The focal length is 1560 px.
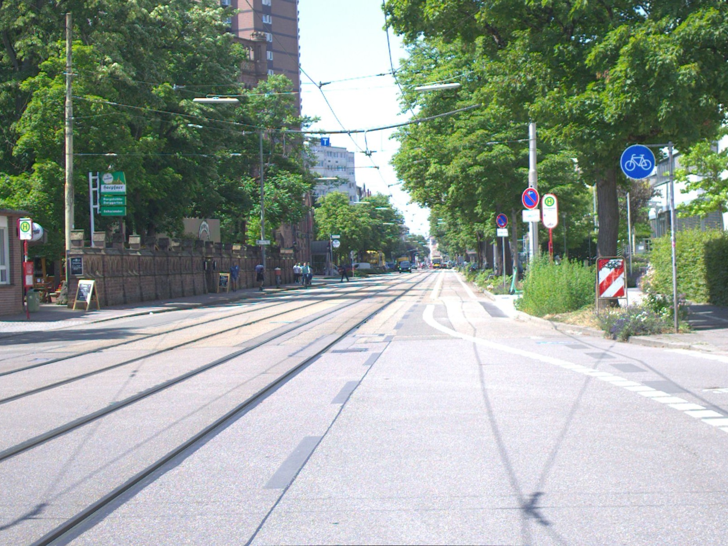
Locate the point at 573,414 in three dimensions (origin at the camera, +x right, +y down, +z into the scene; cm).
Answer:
(196, 132, 1459)

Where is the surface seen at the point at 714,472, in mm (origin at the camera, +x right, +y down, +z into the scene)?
(2367, 1343, 10518)

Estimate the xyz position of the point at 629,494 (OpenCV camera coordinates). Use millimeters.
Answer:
(1647, 1365, 9651)

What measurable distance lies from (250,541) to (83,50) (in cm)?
5208

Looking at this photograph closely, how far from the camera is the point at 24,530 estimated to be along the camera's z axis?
914 centimetres

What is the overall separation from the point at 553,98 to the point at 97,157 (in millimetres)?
43503

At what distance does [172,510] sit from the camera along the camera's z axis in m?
9.60

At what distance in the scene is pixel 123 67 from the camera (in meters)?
65.7

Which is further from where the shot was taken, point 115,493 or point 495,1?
point 495,1

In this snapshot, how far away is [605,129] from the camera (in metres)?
27.5

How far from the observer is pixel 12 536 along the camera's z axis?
351 inches

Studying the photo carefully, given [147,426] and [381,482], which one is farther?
[147,426]

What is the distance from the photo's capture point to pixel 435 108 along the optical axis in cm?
7172

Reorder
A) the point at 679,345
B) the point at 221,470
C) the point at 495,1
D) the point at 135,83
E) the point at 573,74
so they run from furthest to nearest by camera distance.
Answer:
the point at 135,83 > the point at 495,1 > the point at 573,74 > the point at 679,345 > the point at 221,470

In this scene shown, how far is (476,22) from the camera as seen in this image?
120 ft

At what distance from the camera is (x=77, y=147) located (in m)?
63.1

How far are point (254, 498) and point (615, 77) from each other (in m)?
18.5

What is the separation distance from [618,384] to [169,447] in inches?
256

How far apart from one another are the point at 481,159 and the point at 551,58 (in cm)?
3594

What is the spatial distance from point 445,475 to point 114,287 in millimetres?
49807

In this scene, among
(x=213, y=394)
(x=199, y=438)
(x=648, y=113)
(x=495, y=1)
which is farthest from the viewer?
(x=495, y=1)

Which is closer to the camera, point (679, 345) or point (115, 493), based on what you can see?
point (115, 493)

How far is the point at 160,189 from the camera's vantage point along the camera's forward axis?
75.6 metres
